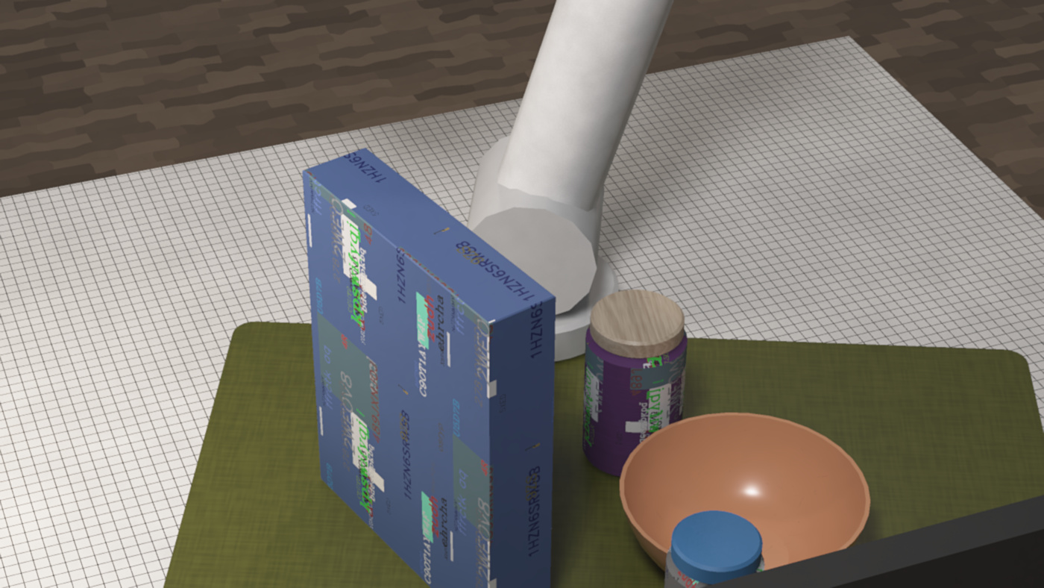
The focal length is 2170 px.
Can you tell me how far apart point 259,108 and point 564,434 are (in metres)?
2.19

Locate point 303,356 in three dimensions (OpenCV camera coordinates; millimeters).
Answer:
(-174, 50, 1726)

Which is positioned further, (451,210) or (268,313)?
(451,210)

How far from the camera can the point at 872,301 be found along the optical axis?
1793 millimetres

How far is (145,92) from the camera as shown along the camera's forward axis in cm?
377.9

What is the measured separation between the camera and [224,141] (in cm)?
364.7

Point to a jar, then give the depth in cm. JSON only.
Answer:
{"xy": [631, 374], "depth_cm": 154.2}

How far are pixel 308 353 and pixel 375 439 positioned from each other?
0.25m

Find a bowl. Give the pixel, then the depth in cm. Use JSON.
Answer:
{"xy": [748, 482], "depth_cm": 157.4}

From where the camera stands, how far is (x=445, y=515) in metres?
1.45

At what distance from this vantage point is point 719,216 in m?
1.90

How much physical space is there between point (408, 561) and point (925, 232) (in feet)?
1.99

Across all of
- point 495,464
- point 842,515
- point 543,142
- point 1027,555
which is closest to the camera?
point 1027,555

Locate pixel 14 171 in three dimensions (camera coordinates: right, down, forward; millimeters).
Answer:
(-836, -202, 3566)

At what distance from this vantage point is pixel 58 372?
1.71 meters

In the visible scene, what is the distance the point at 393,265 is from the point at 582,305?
0.37 meters

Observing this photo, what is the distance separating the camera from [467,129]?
2013mm

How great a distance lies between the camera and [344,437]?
1.54m

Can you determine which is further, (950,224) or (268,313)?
(950,224)
